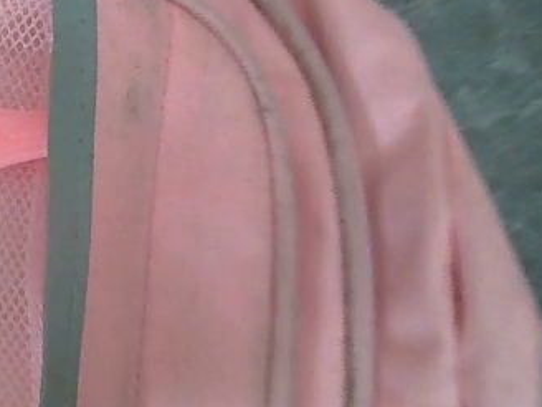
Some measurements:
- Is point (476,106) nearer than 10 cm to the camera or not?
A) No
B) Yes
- A) No
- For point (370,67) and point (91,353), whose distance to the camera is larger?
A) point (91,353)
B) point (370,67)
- B) point (370,67)
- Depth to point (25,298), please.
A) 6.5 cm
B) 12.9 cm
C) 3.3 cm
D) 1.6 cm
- B) 12.9 cm
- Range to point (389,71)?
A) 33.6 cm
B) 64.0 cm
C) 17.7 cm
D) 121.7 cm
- C) 17.7 cm
